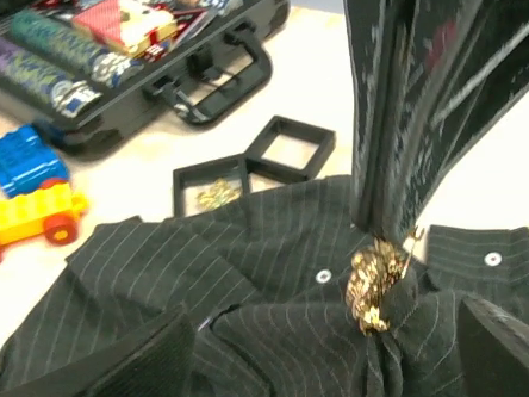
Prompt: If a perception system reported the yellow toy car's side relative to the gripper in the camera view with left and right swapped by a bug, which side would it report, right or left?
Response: right

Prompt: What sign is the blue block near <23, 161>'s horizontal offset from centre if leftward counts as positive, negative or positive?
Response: positive

